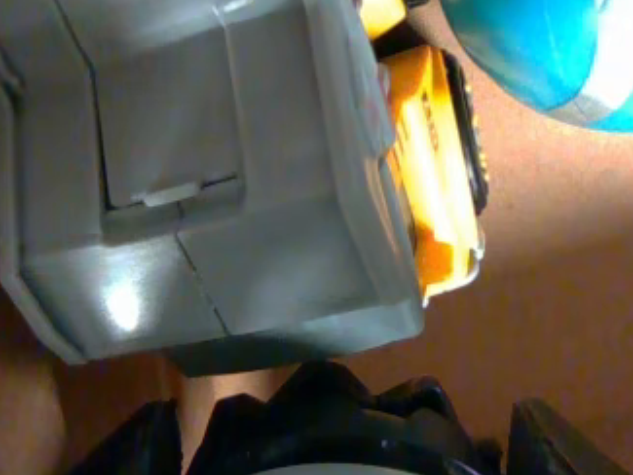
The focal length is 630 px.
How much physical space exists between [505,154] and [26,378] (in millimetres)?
103

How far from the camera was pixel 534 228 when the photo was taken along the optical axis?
0.148 metres

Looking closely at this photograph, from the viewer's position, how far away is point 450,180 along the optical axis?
9.9 cm

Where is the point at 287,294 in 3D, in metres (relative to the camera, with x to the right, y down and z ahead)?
(-0.003, 0.006, 0.073)

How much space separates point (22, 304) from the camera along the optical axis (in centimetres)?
7.6

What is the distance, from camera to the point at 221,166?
6.9 cm

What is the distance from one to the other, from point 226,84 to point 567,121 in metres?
0.049

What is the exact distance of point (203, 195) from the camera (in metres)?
0.070

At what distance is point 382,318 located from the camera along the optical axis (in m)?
0.076

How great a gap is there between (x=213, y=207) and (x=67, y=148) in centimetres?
2.1

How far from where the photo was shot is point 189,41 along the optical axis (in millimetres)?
72

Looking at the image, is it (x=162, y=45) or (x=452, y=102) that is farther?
(x=452, y=102)

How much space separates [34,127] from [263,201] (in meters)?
0.032

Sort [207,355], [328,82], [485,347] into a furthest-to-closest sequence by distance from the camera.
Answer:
[485,347]
[207,355]
[328,82]

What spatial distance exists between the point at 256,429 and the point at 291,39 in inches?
2.02

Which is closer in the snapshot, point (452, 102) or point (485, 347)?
point (452, 102)

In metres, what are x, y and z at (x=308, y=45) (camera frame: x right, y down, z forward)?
(-0.001, -0.021, 0.067)

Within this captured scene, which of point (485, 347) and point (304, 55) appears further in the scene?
point (485, 347)

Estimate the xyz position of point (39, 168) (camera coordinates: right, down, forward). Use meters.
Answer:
(-0.033, -0.008, 0.076)

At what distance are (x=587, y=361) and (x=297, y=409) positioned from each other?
0.358ft

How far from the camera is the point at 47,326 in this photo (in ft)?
0.257

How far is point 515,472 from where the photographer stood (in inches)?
3.59

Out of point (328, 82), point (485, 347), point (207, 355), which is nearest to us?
point (328, 82)
